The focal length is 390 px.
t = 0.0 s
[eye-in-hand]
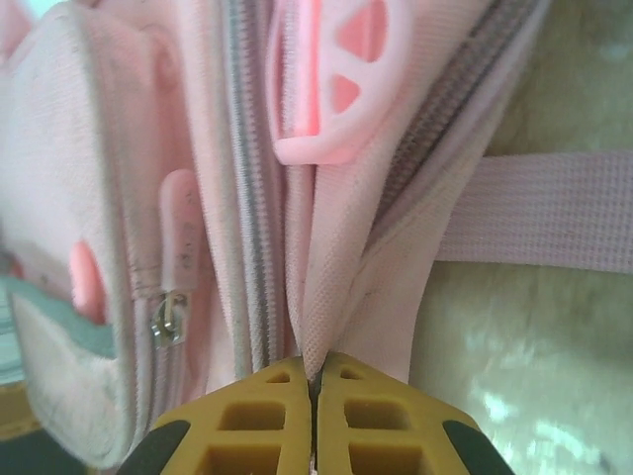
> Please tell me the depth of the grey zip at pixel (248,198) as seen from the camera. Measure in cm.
8.5cm
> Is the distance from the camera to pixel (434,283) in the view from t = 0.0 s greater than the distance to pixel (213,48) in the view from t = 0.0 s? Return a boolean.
true
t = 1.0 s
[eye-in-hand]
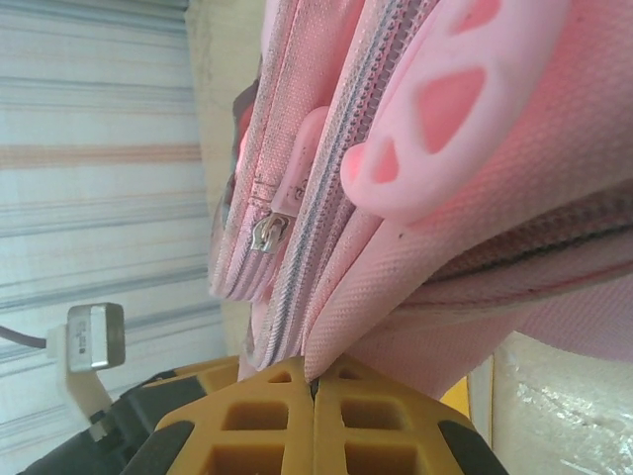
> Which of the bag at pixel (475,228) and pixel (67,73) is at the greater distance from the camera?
pixel (67,73)
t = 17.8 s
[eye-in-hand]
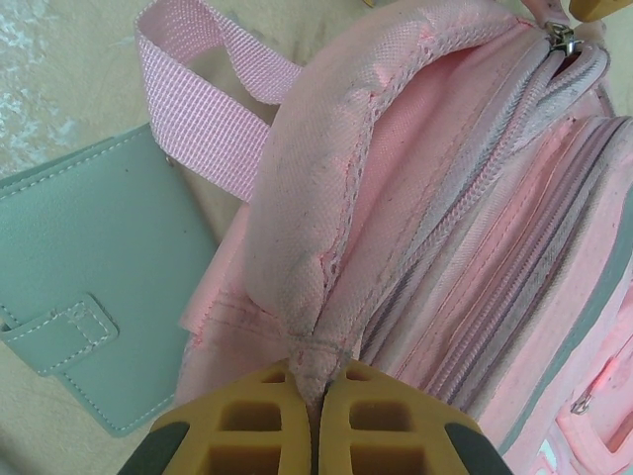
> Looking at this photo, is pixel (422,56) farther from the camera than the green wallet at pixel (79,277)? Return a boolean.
false
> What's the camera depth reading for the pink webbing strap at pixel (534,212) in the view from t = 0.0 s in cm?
8.9cm
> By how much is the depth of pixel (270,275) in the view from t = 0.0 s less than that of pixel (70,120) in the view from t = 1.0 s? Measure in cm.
52.4cm
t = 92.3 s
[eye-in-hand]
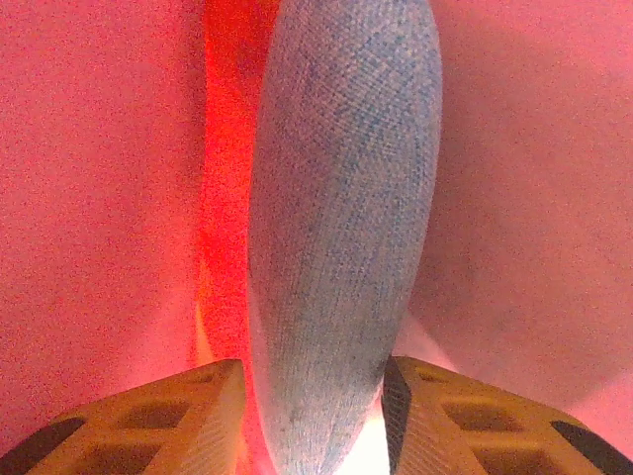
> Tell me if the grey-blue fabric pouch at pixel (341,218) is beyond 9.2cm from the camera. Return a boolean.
false
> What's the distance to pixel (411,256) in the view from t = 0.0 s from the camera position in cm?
9.3cm
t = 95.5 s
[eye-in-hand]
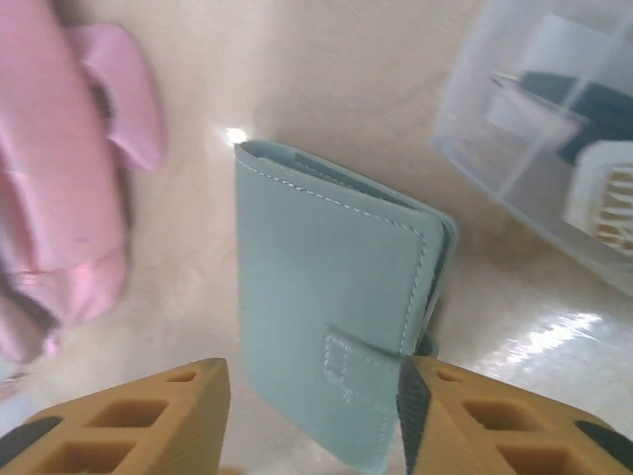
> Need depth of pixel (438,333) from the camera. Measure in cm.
12.5cm
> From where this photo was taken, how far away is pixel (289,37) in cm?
11.6cm
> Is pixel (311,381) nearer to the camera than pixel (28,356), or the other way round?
pixel (311,381)
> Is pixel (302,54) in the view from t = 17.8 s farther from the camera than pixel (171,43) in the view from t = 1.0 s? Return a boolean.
false
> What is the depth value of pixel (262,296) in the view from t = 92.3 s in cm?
8.3cm
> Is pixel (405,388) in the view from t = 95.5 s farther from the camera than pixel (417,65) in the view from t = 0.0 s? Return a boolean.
true
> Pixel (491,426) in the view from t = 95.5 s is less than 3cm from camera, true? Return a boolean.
false
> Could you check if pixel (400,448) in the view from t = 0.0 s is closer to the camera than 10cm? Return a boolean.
true
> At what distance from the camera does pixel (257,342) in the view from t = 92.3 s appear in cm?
9.1cm
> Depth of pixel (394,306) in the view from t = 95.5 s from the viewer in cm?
9.8cm
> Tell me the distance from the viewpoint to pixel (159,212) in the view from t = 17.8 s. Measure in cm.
15.6cm
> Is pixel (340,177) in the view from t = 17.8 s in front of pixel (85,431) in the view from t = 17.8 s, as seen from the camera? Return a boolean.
true
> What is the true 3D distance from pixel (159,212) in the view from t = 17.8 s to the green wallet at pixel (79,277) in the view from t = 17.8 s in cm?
3.8cm
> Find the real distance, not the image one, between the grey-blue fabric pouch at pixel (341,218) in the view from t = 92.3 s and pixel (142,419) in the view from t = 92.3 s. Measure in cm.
5.2cm
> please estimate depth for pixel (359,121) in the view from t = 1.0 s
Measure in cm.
7.3cm
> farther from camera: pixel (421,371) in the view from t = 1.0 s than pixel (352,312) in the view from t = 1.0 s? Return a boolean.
true
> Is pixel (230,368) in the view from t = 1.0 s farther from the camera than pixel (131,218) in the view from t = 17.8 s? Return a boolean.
true
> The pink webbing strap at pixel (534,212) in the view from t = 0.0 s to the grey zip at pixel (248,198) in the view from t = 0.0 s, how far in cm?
6.5cm
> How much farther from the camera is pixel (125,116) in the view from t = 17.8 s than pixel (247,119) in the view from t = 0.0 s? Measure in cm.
7.2cm
